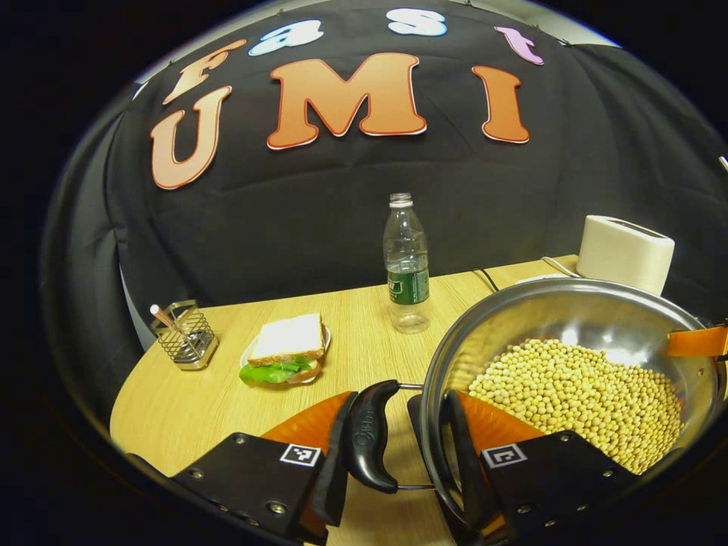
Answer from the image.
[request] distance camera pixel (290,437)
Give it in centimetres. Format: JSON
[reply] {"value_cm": 7.6}
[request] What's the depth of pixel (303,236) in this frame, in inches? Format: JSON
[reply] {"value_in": 18.8}
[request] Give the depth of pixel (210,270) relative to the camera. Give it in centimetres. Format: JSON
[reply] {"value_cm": 47.0}
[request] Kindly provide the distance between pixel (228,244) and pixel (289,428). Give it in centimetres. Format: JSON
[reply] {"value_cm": 48.6}
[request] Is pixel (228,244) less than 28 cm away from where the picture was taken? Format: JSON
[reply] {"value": false}
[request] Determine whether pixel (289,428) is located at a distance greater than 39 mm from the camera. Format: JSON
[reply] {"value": true}
